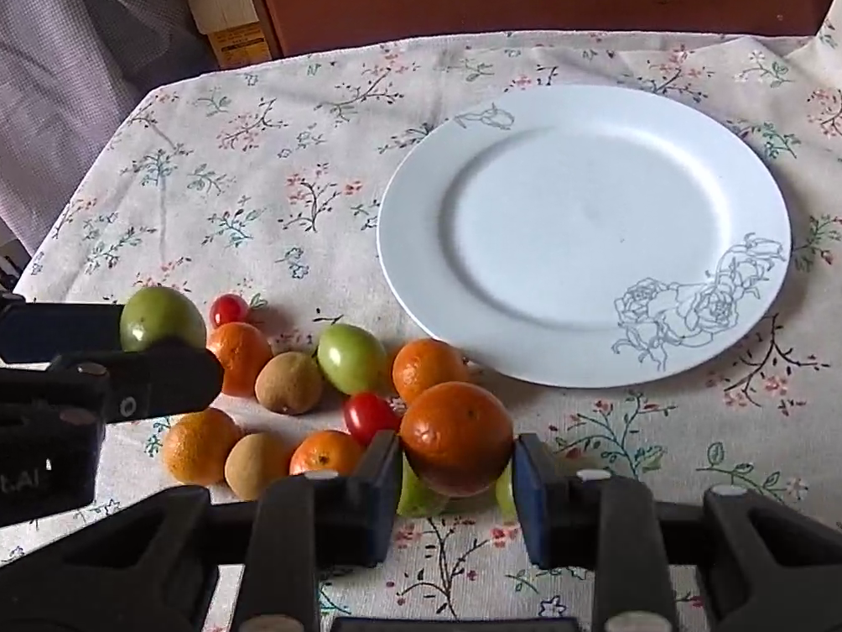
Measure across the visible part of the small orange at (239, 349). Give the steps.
Real span ≈ 3.3 cm
Edge pixels: (230, 322), (254, 395)
Span in the image = √((254 − 230)² + (395 − 322)²) = 77 px
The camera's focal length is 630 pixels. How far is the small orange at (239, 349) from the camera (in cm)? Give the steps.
Distance from the camera = focal length × real span ÷ span in the image = 630 × 3.3 ÷ 77 = 27.0 cm
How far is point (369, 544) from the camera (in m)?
0.097
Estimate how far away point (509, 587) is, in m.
0.202
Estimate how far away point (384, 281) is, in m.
0.302
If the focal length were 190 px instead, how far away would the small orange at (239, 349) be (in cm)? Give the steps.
Distance from the camera = focal length × real span ÷ span in the image = 190 × 3.3 ÷ 77 = 8.1 cm
